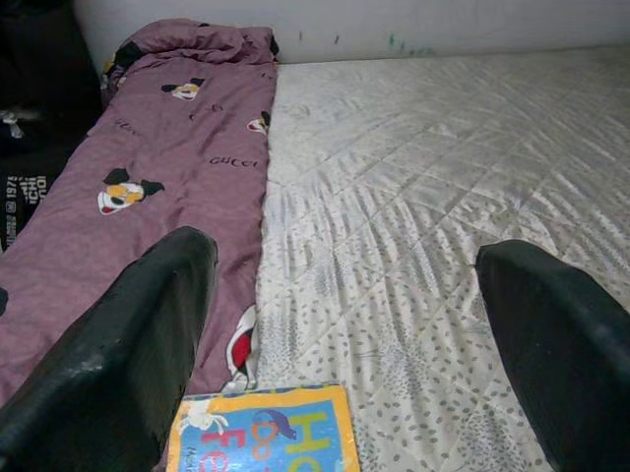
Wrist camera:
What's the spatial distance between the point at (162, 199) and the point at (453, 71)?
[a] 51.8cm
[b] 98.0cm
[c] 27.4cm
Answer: b
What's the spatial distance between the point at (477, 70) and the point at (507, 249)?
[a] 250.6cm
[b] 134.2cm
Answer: b
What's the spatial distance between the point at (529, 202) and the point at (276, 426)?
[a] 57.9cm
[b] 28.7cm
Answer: a
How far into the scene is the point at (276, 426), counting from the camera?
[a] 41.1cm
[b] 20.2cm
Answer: a
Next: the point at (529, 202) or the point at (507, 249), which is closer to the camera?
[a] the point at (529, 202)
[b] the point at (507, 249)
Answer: b
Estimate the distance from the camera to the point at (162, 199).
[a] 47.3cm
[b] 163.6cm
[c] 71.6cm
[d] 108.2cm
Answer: c
